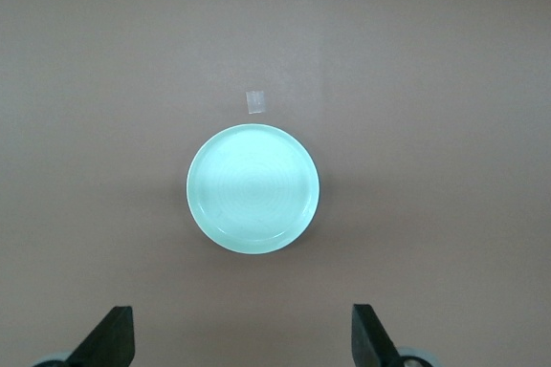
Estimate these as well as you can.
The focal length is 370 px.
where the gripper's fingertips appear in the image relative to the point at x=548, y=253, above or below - Below.
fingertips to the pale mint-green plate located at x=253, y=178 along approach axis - 36.7 cm.
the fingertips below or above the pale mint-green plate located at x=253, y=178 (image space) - Below.
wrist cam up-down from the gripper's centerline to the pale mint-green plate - 2.3 cm up.
